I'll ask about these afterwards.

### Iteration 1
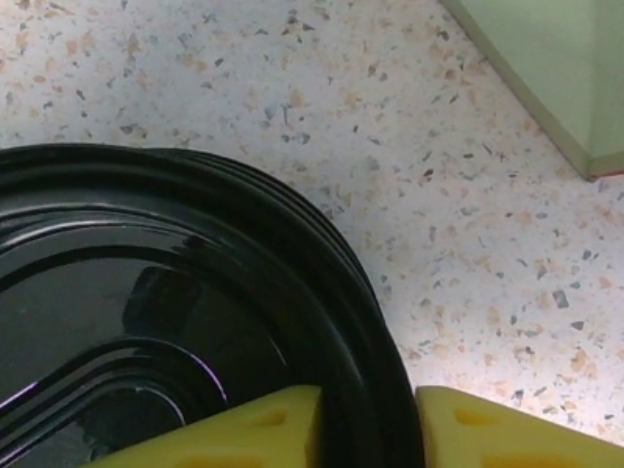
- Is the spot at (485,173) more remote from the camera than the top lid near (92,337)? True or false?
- True

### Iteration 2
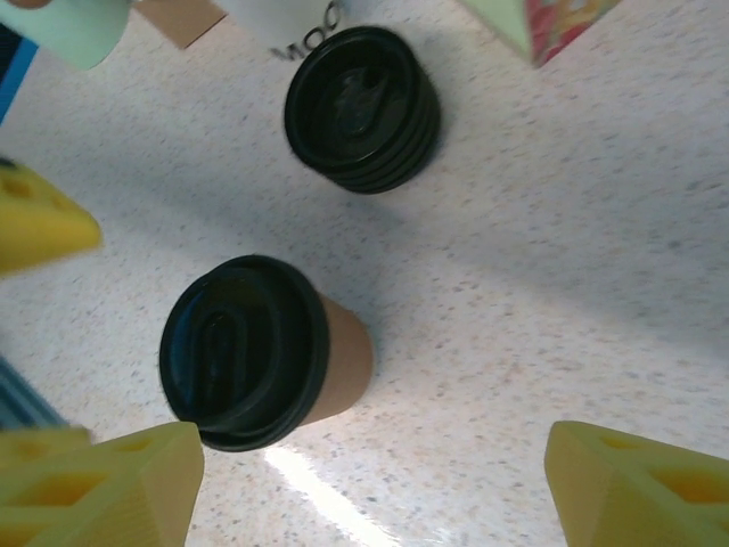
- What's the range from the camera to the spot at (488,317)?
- Approximately 24.9 cm
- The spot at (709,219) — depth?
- Approximately 21.5 cm
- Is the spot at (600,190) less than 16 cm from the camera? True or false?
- False
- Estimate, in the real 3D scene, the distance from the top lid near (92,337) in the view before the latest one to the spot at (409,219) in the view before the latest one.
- Approximately 7.6 cm
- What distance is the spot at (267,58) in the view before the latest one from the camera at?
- Approximately 14.4 cm

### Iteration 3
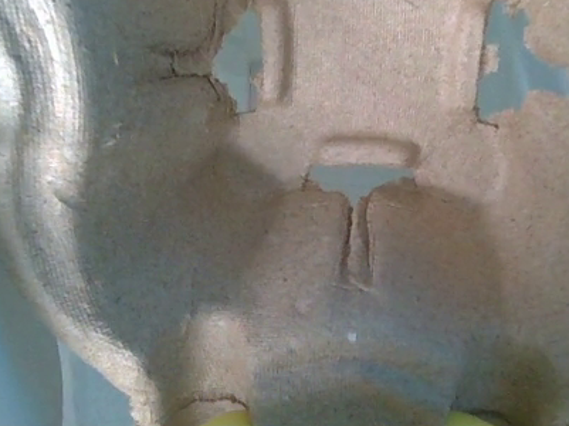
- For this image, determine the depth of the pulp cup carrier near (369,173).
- Approximately 10.8 cm
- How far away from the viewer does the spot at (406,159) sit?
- Approximately 10.5 cm
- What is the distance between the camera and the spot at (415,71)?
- Approximately 9.9 cm
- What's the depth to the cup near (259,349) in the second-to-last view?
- Approximately 18.5 cm
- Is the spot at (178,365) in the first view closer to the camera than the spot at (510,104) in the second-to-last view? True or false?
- True

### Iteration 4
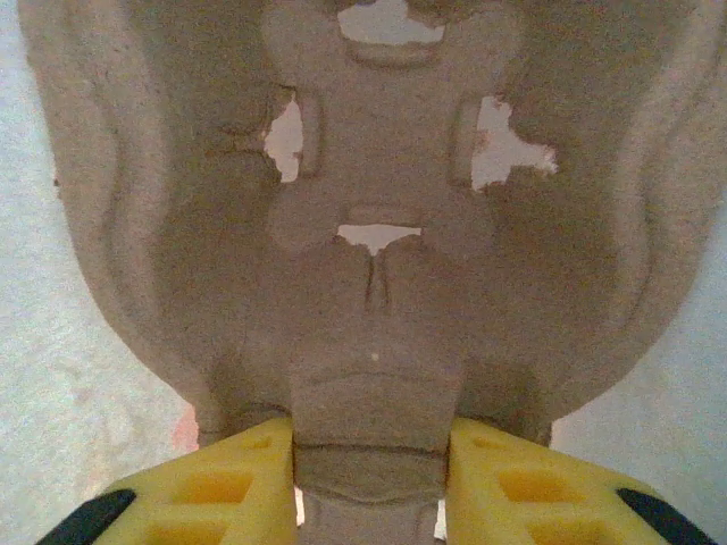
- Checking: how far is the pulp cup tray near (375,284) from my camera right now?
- Approximately 9.8 cm
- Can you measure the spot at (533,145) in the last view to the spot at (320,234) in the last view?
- Approximately 5.3 cm
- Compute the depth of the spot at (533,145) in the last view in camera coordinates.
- Approximately 9.4 cm

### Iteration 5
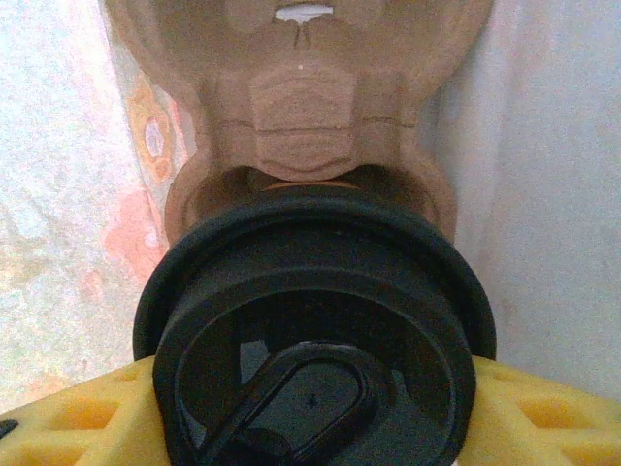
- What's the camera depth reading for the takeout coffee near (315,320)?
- Approximately 7.6 cm
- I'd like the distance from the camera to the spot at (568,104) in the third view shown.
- Approximately 8.4 cm
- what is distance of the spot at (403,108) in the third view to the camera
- Approximately 10.2 cm
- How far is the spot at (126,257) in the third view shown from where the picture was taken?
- Approximately 8.7 cm
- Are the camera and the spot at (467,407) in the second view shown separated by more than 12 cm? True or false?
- True
